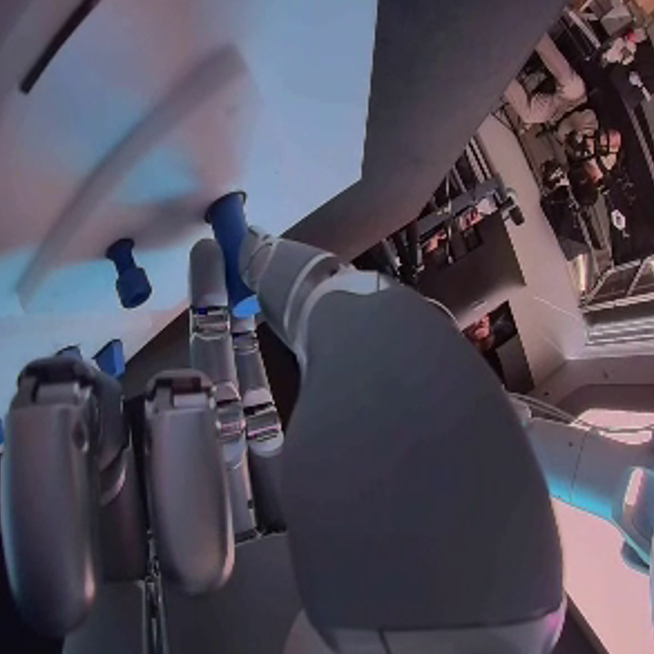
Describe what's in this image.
A grey robotic hand is reaching up to a pale panel with blue pegs on it, with people and equipment in the background on the right.

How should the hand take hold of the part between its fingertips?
Pinch it gently between thumb and fingers and keep the grip in line with its length.

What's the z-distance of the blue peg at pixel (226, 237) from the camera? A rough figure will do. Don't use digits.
thirteen centimetres

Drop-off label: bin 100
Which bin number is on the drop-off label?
The drop-off label says bin 100.

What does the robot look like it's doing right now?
Gripping a peg on a panel

